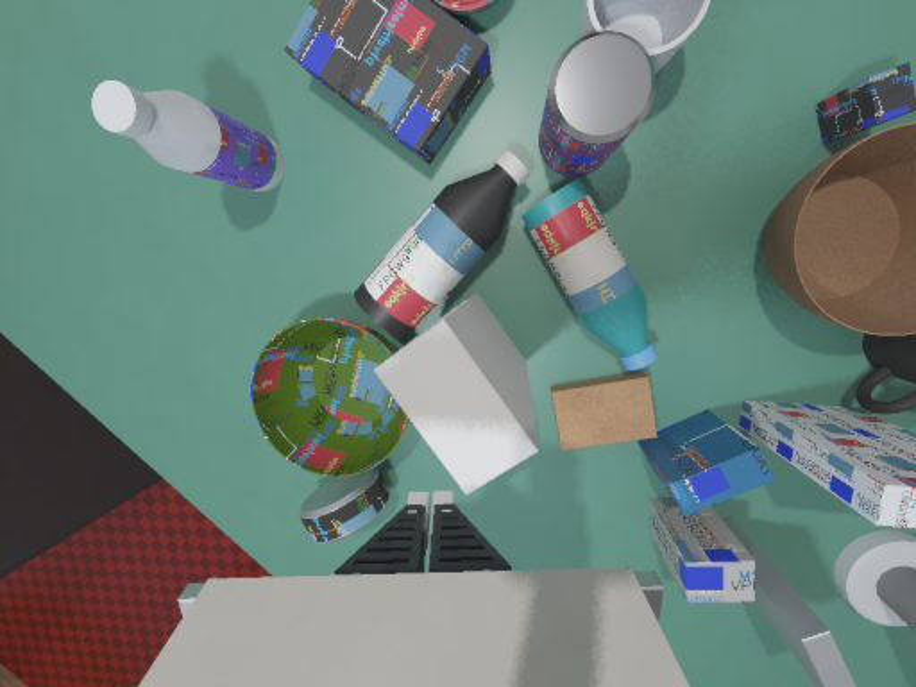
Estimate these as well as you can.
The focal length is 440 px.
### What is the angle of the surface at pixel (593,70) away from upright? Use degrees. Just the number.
90

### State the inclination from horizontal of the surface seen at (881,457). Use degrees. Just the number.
90

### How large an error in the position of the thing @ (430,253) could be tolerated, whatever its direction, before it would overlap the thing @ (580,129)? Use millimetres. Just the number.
21

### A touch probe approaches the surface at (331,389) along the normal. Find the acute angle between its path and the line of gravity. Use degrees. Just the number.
0

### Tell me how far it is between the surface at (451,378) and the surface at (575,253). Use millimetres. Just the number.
189

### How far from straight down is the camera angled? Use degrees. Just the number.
12

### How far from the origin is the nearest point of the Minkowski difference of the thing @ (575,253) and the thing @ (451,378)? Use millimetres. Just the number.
63

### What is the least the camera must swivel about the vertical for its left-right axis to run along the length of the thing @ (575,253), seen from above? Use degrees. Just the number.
59

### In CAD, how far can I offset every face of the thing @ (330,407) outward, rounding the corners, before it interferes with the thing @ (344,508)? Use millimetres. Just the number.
16

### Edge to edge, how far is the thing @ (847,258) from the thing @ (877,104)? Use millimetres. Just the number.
8

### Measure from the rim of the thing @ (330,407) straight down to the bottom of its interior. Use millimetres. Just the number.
67

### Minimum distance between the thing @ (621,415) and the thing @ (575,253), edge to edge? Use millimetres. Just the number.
13

